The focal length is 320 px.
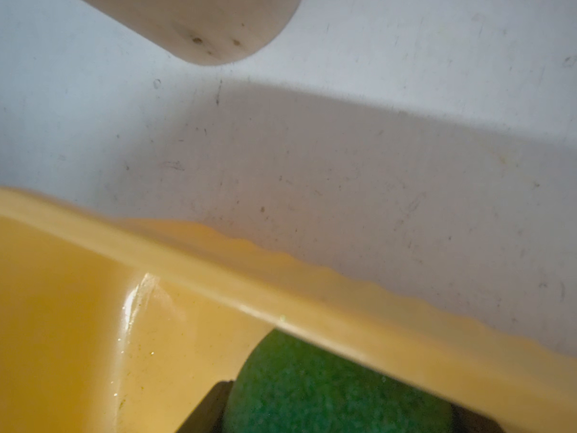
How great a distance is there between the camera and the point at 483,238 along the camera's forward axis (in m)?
0.104

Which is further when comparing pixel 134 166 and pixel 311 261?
pixel 134 166

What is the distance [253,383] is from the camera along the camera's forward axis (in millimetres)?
74

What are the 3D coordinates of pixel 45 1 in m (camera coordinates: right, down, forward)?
(-0.112, -0.092, 0.153)

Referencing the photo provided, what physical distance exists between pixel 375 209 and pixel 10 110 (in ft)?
0.587

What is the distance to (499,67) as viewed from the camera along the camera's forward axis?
0.100 metres

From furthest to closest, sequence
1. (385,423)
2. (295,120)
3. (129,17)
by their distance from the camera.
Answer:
(295,120)
(129,17)
(385,423)

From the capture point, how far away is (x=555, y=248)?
3.85 inches

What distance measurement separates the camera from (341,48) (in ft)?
0.377

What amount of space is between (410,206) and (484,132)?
3.3 centimetres

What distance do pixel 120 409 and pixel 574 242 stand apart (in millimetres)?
183

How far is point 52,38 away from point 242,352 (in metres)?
0.157

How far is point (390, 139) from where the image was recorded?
11.1 centimetres

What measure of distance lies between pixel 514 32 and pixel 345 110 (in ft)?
0.191

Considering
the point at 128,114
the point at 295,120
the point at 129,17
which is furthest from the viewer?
the point at 128,114

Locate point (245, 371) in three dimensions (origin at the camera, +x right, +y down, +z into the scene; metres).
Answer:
(-0.010, 0.034, 0.078)

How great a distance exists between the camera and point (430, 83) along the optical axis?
0.106 meters

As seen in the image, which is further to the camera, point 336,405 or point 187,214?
point 187,214

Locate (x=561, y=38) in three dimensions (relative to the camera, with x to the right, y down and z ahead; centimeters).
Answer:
(8.6, -5.3, 9.5)

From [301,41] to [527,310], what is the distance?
0.383 ft

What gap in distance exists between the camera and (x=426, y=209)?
0.357 feet

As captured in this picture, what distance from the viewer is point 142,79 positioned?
0.139 metres

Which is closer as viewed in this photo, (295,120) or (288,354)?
(288,354)
